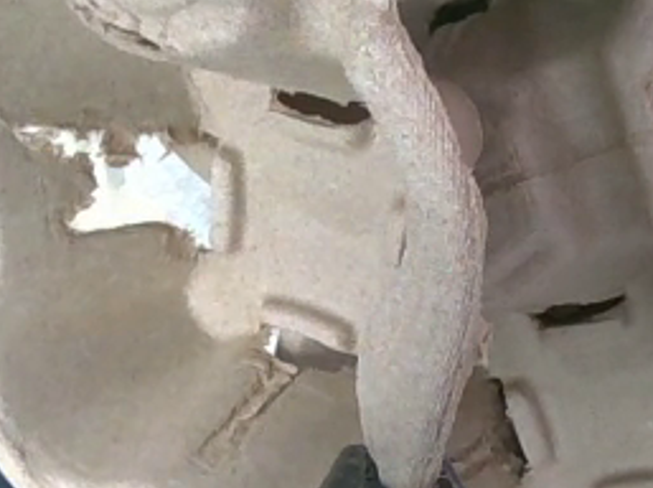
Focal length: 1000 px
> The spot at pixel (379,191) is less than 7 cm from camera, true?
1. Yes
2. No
2. No
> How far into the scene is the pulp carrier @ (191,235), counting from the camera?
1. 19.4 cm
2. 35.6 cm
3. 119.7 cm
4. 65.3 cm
1. 19.4 cm
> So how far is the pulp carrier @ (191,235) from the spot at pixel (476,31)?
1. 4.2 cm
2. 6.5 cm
2. 6.5 cm
